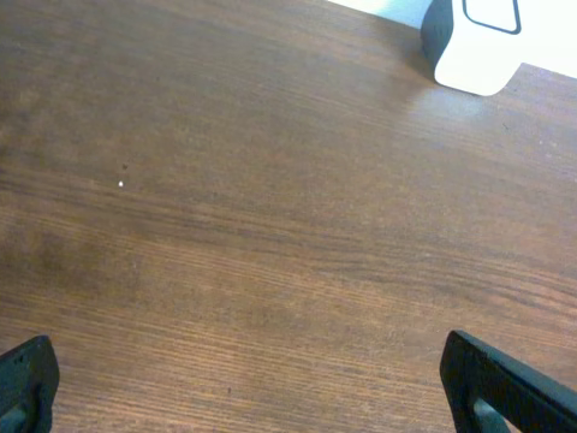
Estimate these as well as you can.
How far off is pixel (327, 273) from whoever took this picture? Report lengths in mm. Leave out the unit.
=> 255
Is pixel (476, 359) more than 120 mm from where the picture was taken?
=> No.
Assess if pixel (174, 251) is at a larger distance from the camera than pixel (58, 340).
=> Yes.
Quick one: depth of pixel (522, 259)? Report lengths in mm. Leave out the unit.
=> 321
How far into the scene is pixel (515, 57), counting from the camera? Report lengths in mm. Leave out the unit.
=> 448
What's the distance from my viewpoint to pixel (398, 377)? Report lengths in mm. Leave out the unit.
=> 226
